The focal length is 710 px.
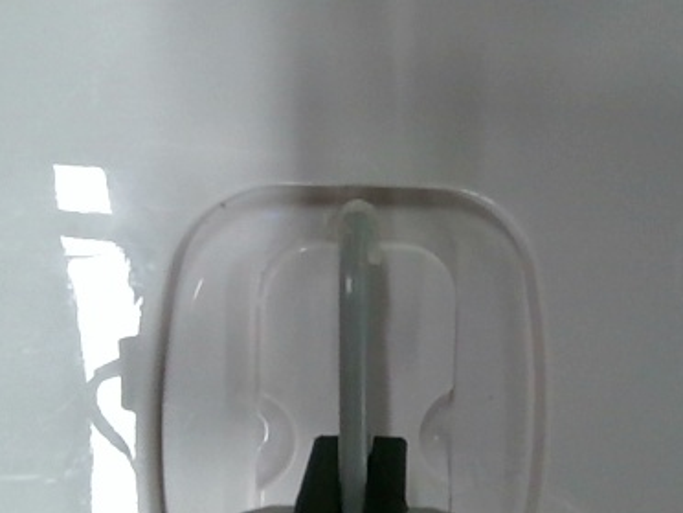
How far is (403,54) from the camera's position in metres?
0.199

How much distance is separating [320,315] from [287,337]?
11 mm

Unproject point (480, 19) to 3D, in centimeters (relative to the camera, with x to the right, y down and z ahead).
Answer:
(4.0, -6.8, 19.9)

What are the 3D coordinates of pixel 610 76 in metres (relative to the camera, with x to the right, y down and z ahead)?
(0.080, -0.054, 0.204)

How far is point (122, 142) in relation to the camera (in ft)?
0.643

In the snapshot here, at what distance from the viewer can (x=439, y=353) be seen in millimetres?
207

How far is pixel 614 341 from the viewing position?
0.213m

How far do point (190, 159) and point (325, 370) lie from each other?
0.069 m

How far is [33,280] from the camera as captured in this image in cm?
19.5

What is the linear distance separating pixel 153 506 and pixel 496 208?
0.126m

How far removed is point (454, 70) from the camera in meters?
0.200

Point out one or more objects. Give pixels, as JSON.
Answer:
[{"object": "clear handle", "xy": [355, 315]}]

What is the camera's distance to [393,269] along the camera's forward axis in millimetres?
204

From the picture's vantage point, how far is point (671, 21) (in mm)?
205

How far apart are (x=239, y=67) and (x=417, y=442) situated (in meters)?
0.118
